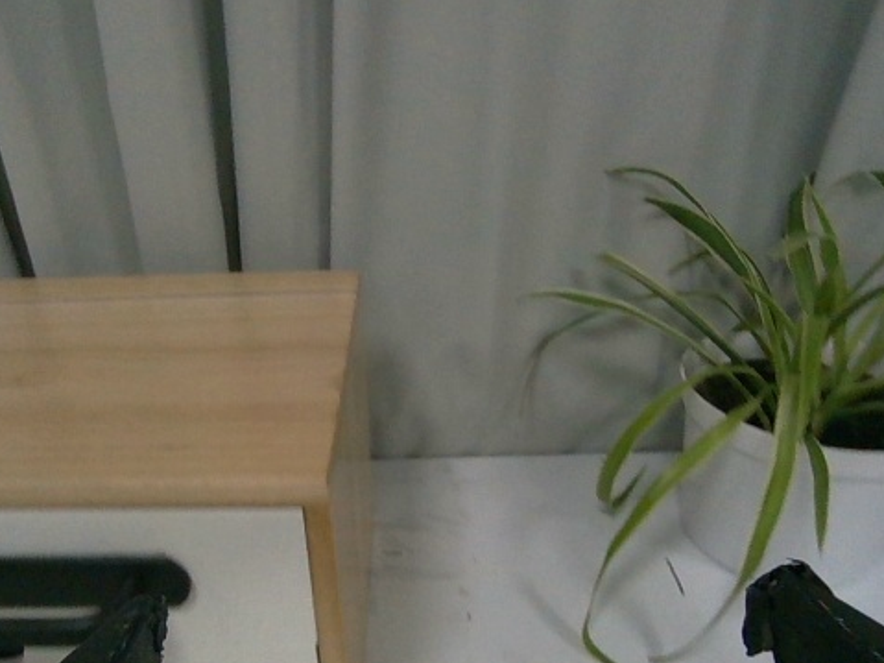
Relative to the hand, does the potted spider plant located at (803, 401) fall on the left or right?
It's right for the potted spider plant located at (803, 401).
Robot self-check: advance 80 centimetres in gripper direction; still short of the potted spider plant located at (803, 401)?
No.
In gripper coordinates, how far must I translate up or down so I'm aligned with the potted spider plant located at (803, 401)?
In the gripper frame, the vertical correction needed to align with the potted spider plant located at (803, 401) is 13.5 centimetres down.
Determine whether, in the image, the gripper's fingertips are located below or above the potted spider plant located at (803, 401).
In the image, the gripper's fingertips are below the potted spider plant located at (803, 401).
